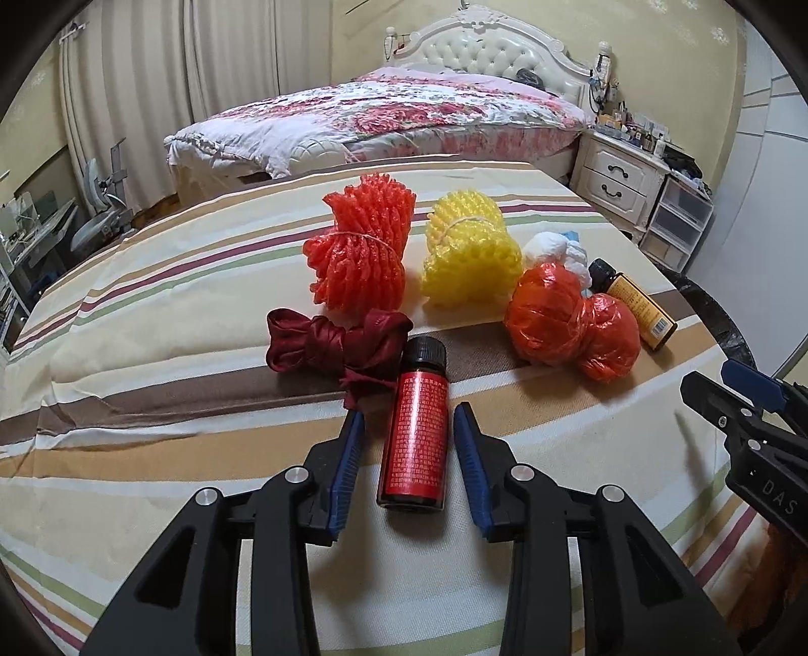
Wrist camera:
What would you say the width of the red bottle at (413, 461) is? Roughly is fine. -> 0.02 m
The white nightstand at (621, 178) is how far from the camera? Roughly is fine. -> 1.23 m
